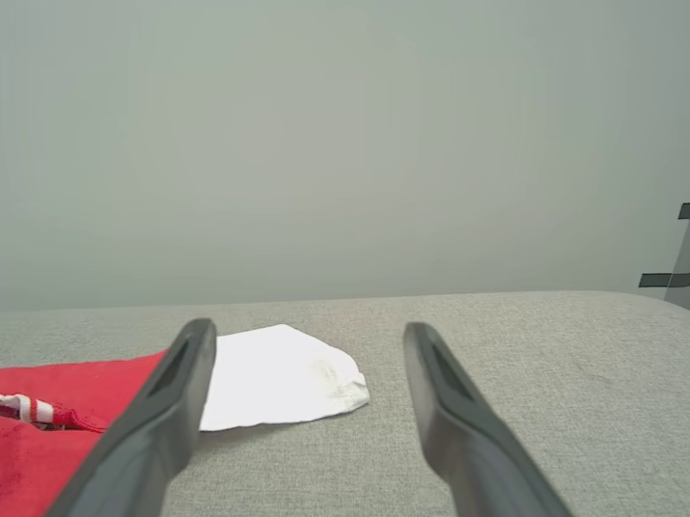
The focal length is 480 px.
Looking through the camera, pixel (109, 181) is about 63 cm away.
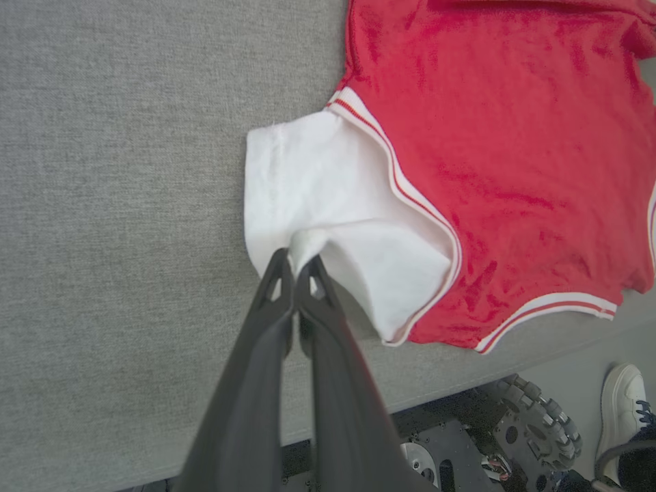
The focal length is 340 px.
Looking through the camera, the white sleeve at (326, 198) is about 17 cm away.
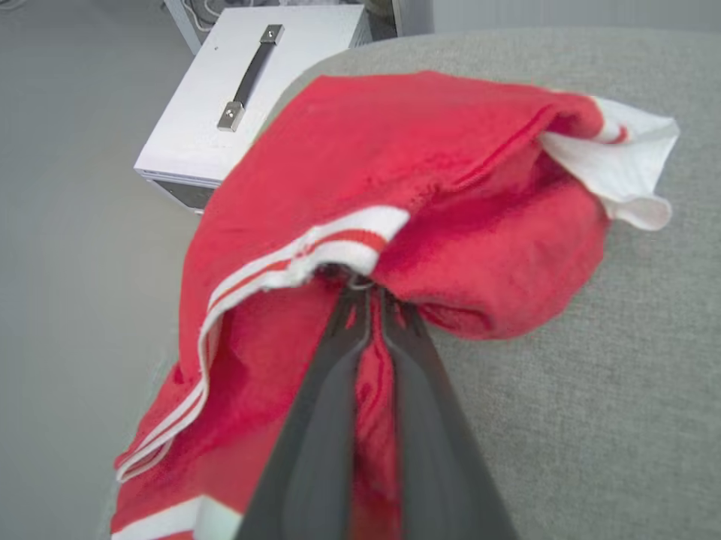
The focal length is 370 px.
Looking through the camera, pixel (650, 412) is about 12 cm away.
